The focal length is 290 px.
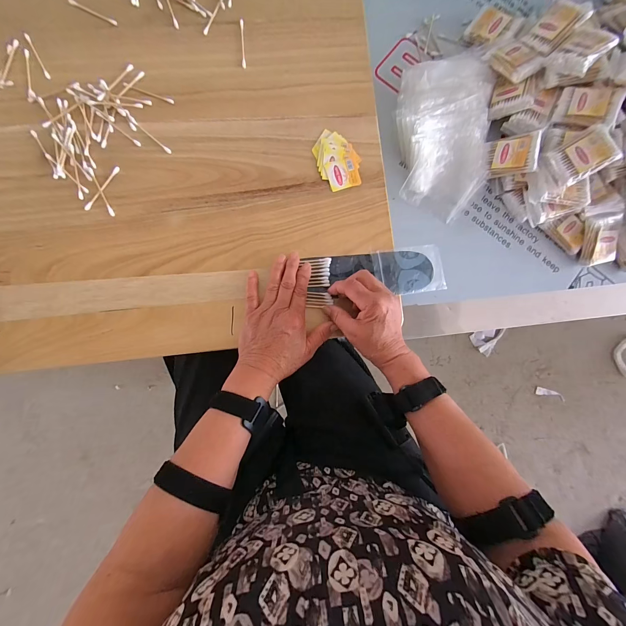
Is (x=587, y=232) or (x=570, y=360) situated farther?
(x=570, y=360)

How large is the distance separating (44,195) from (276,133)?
318 millimetres

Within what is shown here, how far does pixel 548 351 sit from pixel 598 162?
0.720m

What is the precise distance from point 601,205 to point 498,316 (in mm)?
222

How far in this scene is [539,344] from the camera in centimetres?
92.5

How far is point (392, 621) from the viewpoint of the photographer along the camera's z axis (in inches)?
5.84

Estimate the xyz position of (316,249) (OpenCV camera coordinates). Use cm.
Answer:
(0.5, -8.8, 39.7)

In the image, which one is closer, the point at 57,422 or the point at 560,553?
the point at 560,553

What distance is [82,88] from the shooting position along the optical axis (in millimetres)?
386

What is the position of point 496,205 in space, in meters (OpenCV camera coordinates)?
(0.302, -0.177, 0.475)

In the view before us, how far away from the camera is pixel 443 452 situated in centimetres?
28.5

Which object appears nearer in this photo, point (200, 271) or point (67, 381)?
point (200, 271)

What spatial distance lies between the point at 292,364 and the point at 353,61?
17.53 inches

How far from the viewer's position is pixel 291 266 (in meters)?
0.381

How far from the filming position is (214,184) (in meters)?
0.398

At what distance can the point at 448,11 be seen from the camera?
19.21 inches

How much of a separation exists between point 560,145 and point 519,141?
58 millimetres

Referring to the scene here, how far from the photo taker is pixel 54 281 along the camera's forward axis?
0.373 metres

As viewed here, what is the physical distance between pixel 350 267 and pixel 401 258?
0.073m

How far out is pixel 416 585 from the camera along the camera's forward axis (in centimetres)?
16.0

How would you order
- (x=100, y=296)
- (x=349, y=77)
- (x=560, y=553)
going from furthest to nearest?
1. (x=349, y=77)
2. (x=100, y=296)
3. (x=560, y=553)

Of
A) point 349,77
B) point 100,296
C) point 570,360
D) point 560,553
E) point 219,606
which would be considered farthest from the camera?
point 570,360

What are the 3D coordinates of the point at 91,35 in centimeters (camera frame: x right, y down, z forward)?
(-30.6, -38.3, 39.7)
